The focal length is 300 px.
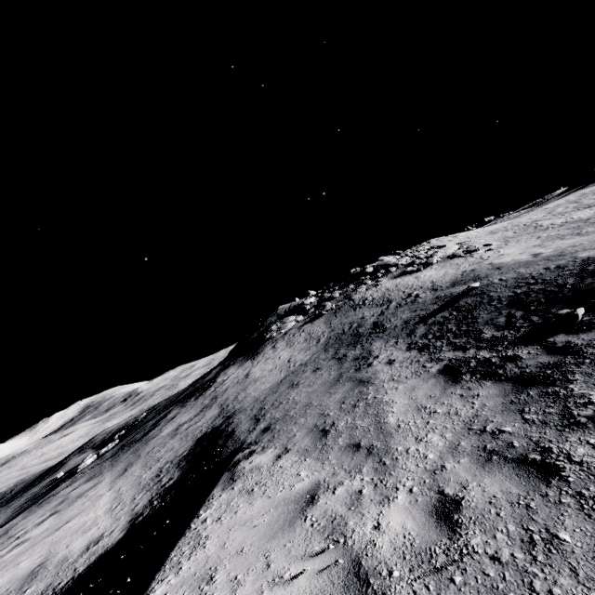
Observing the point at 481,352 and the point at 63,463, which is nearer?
the point at 481,352

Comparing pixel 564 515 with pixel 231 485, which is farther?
pixel 231 485

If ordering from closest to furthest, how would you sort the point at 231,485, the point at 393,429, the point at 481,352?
the point at 393,429 < the point at 231,485 < the point at 481,352

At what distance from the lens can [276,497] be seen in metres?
4.64

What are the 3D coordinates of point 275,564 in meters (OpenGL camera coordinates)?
(-0.23, -2.85, -3.17)

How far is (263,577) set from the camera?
3.04 meters

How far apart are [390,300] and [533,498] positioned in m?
14.9

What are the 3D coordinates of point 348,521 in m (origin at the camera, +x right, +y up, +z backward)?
(0.60, -2.63, -3.50)

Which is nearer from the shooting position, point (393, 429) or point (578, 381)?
point (578, 381)

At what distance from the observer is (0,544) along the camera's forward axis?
9.20m

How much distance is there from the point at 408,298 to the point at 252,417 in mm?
10018

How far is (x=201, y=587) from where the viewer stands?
10.5 ft

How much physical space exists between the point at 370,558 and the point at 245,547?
64.5 inches

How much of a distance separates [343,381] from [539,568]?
7130 millimetres

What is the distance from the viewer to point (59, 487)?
12273 millimetres

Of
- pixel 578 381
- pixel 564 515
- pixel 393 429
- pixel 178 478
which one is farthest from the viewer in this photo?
pixel 178 478

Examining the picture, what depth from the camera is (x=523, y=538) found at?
2457 mm

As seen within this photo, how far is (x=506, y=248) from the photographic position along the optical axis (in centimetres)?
1781

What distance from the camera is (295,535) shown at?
3547mm

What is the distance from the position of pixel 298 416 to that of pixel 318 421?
119 cm

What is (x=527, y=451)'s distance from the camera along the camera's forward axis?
3.39 meters

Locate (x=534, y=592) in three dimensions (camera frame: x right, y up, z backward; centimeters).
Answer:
(164, -204, -206)

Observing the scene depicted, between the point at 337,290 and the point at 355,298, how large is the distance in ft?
17.9
